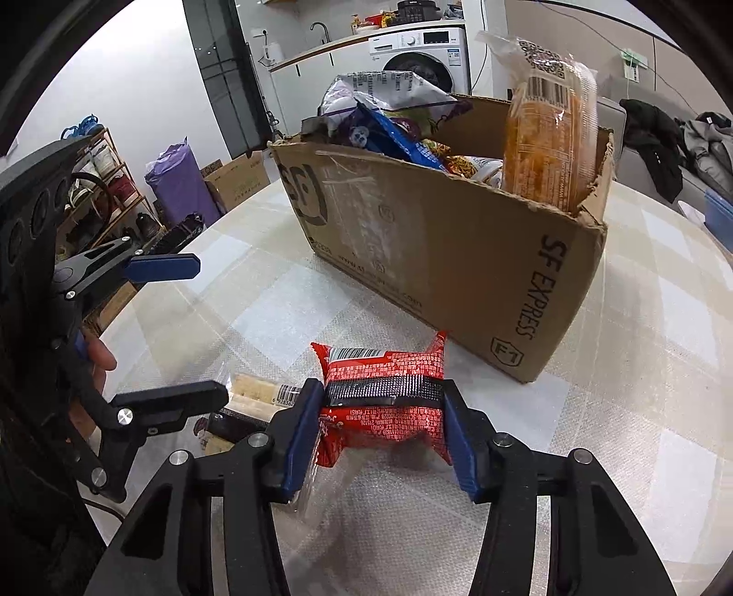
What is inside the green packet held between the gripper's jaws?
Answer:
The packet between the jaws is red, not green, and its contents can't be seen.
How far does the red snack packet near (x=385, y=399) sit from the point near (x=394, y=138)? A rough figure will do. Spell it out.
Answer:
four inches
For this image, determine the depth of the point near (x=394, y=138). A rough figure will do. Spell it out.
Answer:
four inches
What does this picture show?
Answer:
A gripper holds a packaged item above a table with a checked cloth, next to an open cardboard box of packaged goods, with a room in the background.
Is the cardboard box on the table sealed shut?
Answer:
No, it's open.
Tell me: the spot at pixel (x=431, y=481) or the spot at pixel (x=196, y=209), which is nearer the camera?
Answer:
the spot at pixel (x=431, y=481)
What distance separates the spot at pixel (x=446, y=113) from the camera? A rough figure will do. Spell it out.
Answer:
four inches
